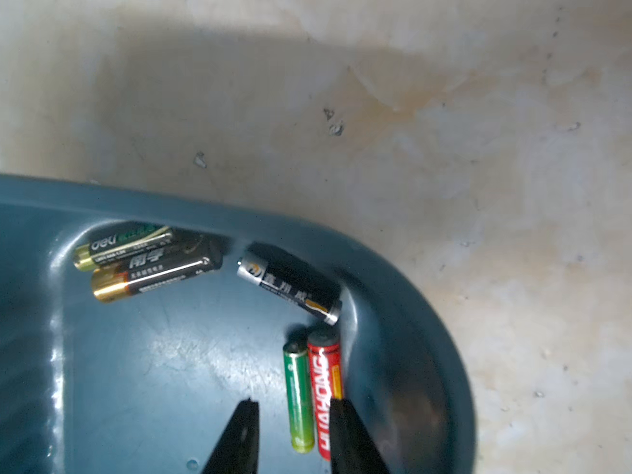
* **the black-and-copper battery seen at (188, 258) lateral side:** left
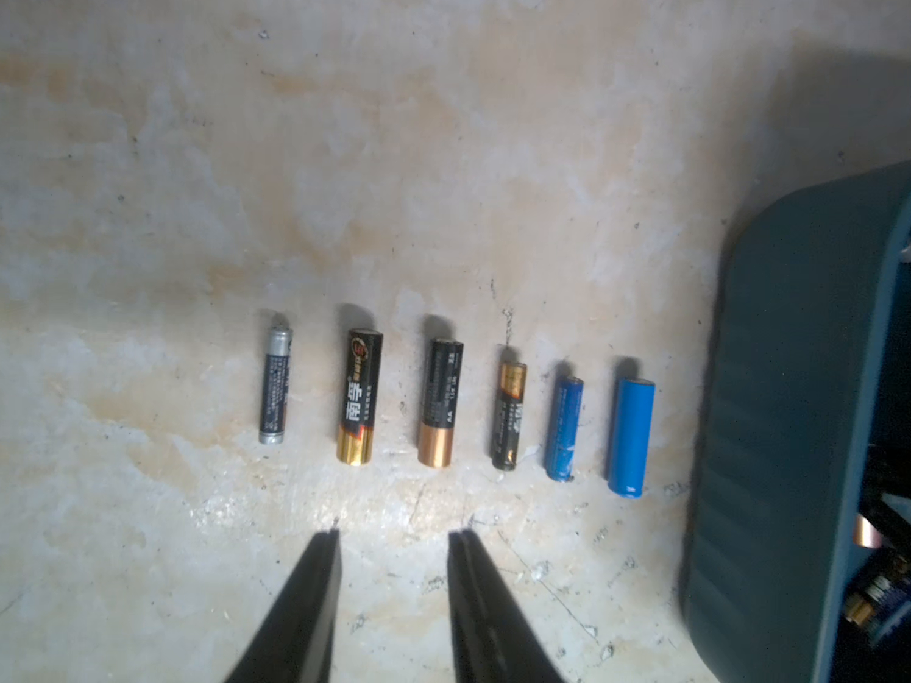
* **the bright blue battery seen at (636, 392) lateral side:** right
